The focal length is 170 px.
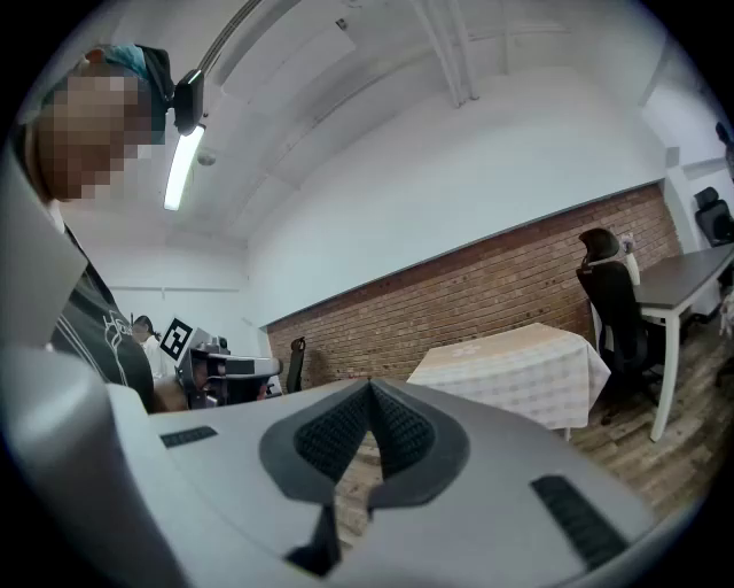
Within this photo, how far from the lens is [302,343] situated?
196.8cm

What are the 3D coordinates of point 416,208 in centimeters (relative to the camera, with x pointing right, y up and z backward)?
(38.6, 72.5, -136.9)

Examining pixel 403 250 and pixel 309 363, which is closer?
pixel 403 250

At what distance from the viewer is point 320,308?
6.928 feet

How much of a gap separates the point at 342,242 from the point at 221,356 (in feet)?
5.51

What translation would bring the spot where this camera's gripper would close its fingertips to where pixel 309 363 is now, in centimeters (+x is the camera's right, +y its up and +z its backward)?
(-85.0, -90.6, -211.9)

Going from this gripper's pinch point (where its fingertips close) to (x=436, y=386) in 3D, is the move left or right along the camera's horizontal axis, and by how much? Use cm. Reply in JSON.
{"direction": "right", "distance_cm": 29.8}

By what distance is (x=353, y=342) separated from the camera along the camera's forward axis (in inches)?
72.84

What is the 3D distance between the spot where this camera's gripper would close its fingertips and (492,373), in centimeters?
74.7

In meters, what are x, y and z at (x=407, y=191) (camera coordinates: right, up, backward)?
(0.323, 0.913, -1.403)

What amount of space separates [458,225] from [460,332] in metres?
0.85

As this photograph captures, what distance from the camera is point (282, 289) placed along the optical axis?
229.0 cm

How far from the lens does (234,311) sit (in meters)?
2.56

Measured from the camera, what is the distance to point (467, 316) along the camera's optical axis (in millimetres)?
1297

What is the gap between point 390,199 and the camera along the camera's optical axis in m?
1.49

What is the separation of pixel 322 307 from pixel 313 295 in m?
0.20

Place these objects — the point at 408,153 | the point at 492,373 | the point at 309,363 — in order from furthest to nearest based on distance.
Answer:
the point at 309,363
the point at 408,153
the point at 492,373

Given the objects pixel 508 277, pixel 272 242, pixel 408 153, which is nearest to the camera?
pixel 508 277

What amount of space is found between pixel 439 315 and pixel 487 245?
699 mm

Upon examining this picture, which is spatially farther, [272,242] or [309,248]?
[272,242]

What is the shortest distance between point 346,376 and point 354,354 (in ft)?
1.03

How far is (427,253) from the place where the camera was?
1.34 meters

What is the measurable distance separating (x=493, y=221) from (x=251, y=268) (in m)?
3.59

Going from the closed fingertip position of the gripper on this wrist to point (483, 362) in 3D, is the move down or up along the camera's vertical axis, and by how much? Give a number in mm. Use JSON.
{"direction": "down", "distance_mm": 274}

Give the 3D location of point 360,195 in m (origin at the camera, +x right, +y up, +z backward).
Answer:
(-0.110, 1.005, -1.647)

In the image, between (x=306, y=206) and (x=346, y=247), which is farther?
(x=306, y=206)

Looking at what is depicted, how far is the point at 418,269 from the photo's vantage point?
1.51 meters
